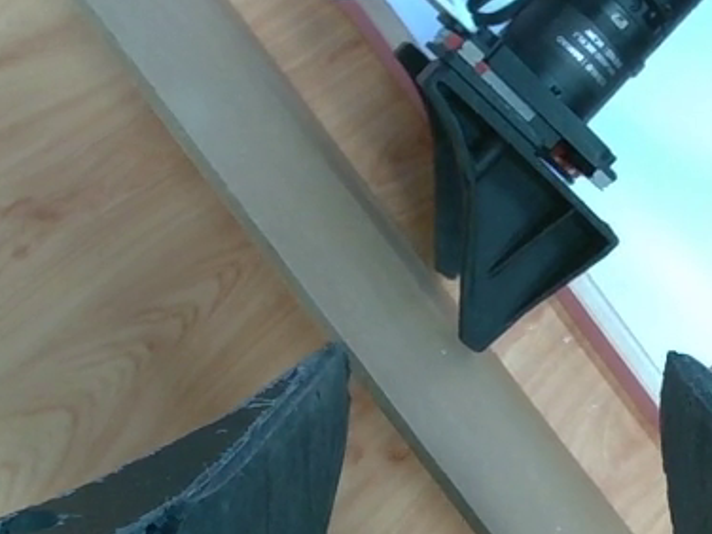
Now find how far the spot at pixel 468,52 is from the spot at pixel 86,61.
[1] 5.3 inches
[2] 3.2 inches
[3] 8.7 inches
-> [3]
Now find how far the spot at pixel 224,474 is from the spot at pixel 154,125.
[1] 7.1 inches
[2] 30.5 inches
[3] 3.4 inches
[4] 14.7 inches
-> [4]
Now find how far the spot at pixel 46,464 is from the spot at pixel 481,133.
[1] 1.6 inches
[2] 9.7 inches
[3] 5.3 inches
[4] 2.9 inches
-> [2]
Find the depth of the spot at pixel 86,61.
[1] 35.4 inches
[2] 8.7 inches
[3] 71.4 inches
[4] 17.5 inches
-> [4]
Is it the case that the spot at pixel 468,52 is closer to the camera than the spot at pixel 154,125?
[1] Yes
[2] No
-> [1]
Of the spot at pixel 190,375 and the spot at pixel 224,474, which is a longer way from the camera?
[1] the spot at pixel 224,474
[2] the spot at pixel 190,375
-> [2]
